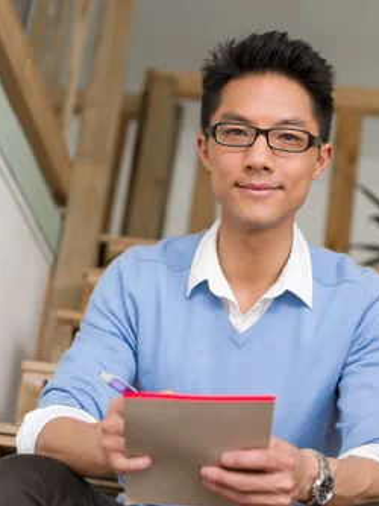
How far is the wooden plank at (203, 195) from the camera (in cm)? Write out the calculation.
Endpoints: (200, 158), (190, 233)
Real span: about 27.0 cm
Span in pixels = sqrt((200 - 190)^2 + (233 - 158)^2) = 76 px
Focal length: about 1200 px
Distance = focal length * real span / span in pixels = 1200 * 27.0 / 76 = 426.3 cm
